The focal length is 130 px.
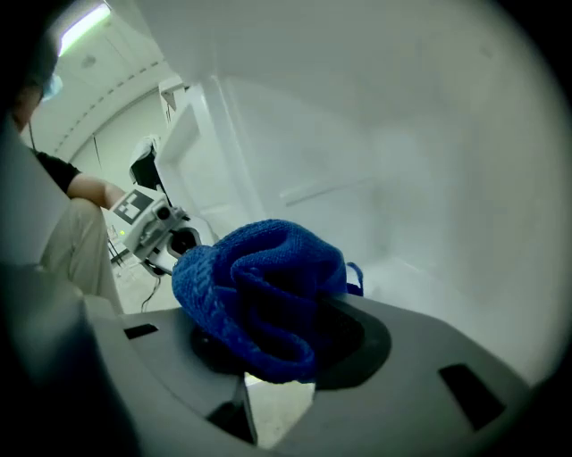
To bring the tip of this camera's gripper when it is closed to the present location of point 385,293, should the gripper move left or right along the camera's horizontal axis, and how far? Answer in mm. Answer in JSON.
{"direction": "right", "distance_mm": 138}

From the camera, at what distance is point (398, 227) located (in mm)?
169

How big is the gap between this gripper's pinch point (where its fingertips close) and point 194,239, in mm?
140

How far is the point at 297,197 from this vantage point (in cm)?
15.3

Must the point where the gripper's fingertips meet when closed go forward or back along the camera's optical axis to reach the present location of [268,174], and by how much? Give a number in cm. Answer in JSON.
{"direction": "forward", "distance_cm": 3.1}

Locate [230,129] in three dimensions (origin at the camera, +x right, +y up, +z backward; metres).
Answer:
(-0.063, 0.105, -0.122)

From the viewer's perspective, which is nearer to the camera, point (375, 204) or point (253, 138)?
point (253, 138)

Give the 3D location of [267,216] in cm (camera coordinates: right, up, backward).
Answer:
(-2.4, 1.1, -15.6)

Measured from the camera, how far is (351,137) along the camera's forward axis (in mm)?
141

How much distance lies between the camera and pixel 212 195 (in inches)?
9.63

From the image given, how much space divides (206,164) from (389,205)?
303mm

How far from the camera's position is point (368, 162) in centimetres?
15.5

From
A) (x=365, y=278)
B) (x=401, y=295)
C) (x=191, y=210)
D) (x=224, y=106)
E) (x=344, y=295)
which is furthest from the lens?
(x=191, y=210)

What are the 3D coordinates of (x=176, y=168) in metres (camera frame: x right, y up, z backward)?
(-0.272, 0.141, -0.259)

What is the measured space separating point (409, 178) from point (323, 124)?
0.401 ft

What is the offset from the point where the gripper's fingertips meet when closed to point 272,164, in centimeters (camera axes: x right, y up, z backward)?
(-1.0, 11.8, -2.8)

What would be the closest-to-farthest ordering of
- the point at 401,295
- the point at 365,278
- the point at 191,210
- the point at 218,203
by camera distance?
the point at 401,295 < the point at 365,278 < the point at 218,203 < the point at 191,210

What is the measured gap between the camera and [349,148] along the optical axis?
0.15 m

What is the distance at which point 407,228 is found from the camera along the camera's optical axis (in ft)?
0.51

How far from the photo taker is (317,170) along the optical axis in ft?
0.48

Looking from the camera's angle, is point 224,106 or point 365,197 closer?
point 224,106

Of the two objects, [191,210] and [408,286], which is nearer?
[408,286]

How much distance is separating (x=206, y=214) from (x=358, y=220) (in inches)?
12.71

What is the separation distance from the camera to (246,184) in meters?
0.14

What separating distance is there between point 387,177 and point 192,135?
31.1cm

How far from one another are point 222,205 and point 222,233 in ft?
0.32

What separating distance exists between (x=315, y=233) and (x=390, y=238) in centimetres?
13.0
